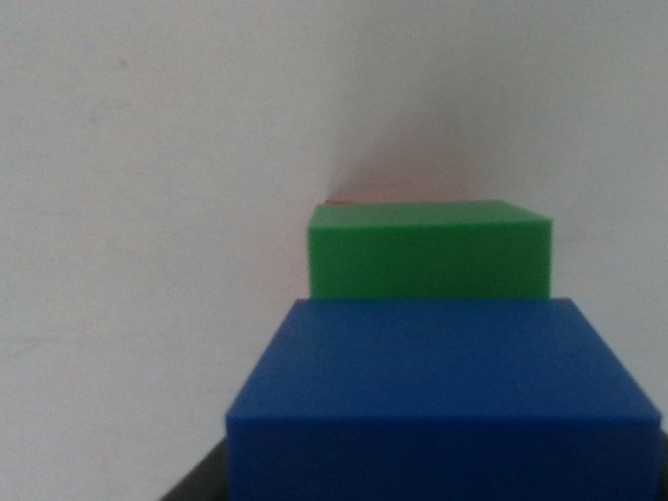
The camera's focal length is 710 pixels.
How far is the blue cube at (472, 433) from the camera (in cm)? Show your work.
Actual size ~ 6.0 cm
Opposite edges: (227, 433), (660, 433)
Apparent size = 660 - 227 = 433 px
Depth = focal length * actual size / apparent size = 710 * 6.0 / 433 = 9.8 cm
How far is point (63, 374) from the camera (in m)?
0.242
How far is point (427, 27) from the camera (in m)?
0.235
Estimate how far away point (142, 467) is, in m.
0.250
